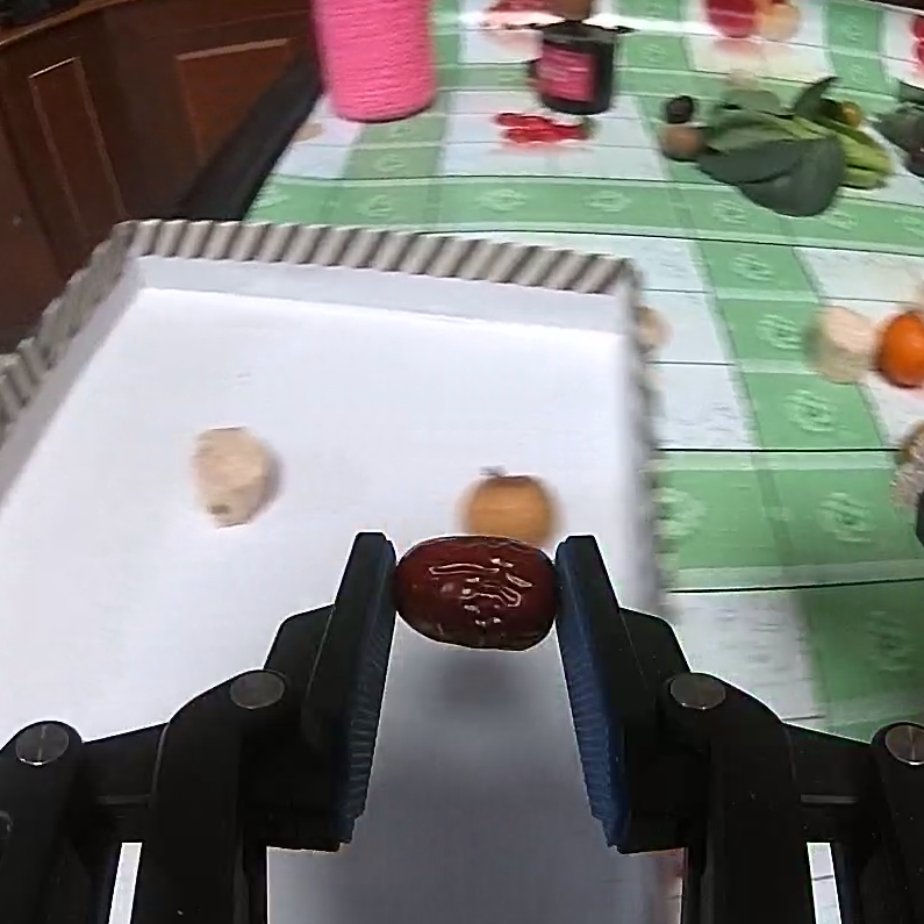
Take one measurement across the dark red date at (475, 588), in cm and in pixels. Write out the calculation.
Actual size: about 1.8 cm
Opposite edges: (473, 646), (478, 537)
Apparent size = sqrt((478 - 473)^2 + (646 - 537)^2) = 109 px
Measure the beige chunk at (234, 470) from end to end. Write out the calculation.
Actual size: about 3.1 cm
Opposite edges: (234, 428), (234, 524)
Apparent size = 524 - 428 = 96 px
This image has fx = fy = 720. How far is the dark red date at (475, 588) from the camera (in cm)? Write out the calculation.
Distance = focal length * actual size / apparent size = 720 * 1.8 / 109 = 11.9 cm
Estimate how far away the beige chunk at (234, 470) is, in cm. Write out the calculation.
Distance = focal length * actual size / apparent size = 720 * 3.1 / 96 = 23.2 cm
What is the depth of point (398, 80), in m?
0.45
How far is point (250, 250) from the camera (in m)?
0.29
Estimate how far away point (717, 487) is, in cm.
24.3
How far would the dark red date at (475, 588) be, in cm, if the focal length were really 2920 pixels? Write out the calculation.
Distance = focal length * actual size / apparent size = 2920 * 1.8 / 109 = 48.2 cm
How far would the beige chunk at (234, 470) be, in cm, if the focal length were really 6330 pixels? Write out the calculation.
Distance = focal length * actual size / apparent size = 6330 * 3.1 / 96 = 204.4 cm
